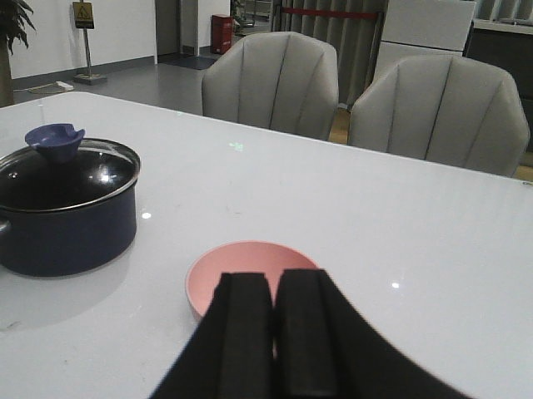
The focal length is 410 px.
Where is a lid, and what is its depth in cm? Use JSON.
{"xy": [36, 184], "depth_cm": 44.6}
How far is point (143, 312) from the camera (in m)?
0.42
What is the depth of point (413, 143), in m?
1.29
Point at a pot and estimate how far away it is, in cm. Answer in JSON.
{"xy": [67, 199], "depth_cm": 43.2}
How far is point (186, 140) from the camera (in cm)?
87.4
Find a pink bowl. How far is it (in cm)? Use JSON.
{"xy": [269, 258], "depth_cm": 44.7}
